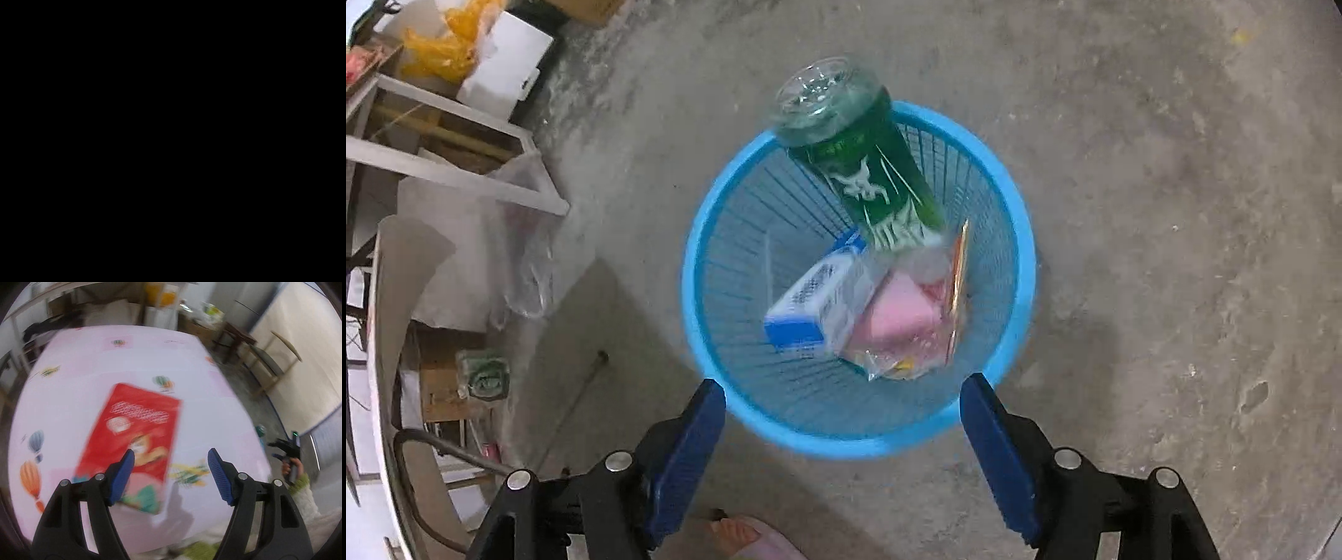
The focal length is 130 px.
Need depth of the flat red snack packet seen at (133, 440) from the camera. Answer: 0.208 m
How much further from the lens than the spot at (133, 390) is the spot at (233, 377)? Answer: 1.009 m
Which one's further back, the spot at (126, 327) or the spot at (147, 410)? Answer: the spot at (126, 327)
